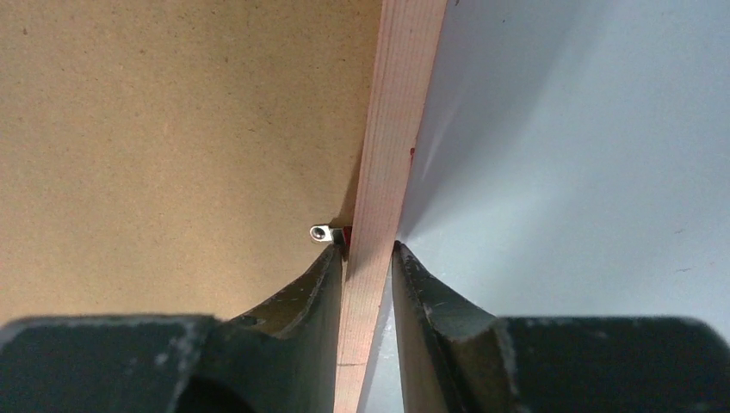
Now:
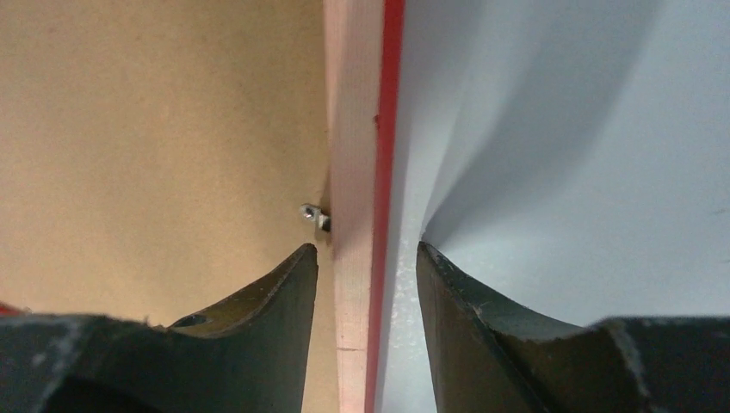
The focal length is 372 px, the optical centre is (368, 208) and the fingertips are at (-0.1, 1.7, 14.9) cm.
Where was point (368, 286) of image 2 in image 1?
[379, 302]
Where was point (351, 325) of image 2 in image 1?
[354, 341]
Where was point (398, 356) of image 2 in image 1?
[387, 367]
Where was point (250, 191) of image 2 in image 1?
[255, 212]
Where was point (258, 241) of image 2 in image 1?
[257, 262]
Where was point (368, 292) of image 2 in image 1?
[376, 309]
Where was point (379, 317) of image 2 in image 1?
[373, 331]
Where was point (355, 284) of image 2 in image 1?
[364, 301]
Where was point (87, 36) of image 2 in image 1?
[74, 43]
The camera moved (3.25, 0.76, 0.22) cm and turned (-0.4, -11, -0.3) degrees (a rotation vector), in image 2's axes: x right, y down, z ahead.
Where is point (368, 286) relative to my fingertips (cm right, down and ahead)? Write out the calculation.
Match in image 1: (379, 302)
Lens distortion: small
Without the rotation = (379, 302) rotated by (0.4, 11, 0.3) degrees = (451, 302)
Shift in x = 451 − 368 = 83 px
Pixels from centre = 451 − 368 = 83 px
Depth = (focal length × move right − pixels from centre × move ahead) / shift = (372 × 3.25 − 83 × 0.22) / 83 = (1209 − 18.26) / 83 = 1190.74 / 83 = 14.3 cm
Right of the camera = (x − centre x) × depth / focal length = (368 − 368) × 14.3 / 372 = 0.0 cm
Down from the camera = (y − centre y) × depth / focal length = (286 − 208) × 14.3 / 372 = 3.0 cm
Offset = (right, down, depth) − fingertips = (0.0, 3.0, 14.3) − (-0.1, 1.7, 14.9) = (0.1, 1.3, -0.6) cm
Is that point where the fingertips would close? yes
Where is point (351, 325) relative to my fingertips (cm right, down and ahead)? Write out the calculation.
Match in image 1: (354, 341)
Lens distortion: small
Without the rotation = (354, 341) rotated by (0.4, 11, 0.3) degrees = (425, 340)
Shift in x = 425 − 351 = 74 px
Pixels from centre = 425 − 368 = 57 px
Depth = (focal length × move right − pixels from centre × move ahead) / shift = (372 × 3.25 − 57 × 0.22) / 74 = (1209 − 12.54) / 74 = 1196.46 / 74 = 16.2 cm
Right of the camera = (x − centre x) × depth / focal length = (351 − 368) × 16.2 / 372 = -0.7 cm
Down from the camera = (y − centre y) × depth / focal length = (325 − 208) × 16.2 / 372 = 5.1 cm
Offset = (right, down, depth) − fingertips = (-0.7, 5.1, 16.2) − (-0.1, 1.7, 14.9) = (-0.6, 3.4, 1.3) cm
Is that point where the fingertips would close? no
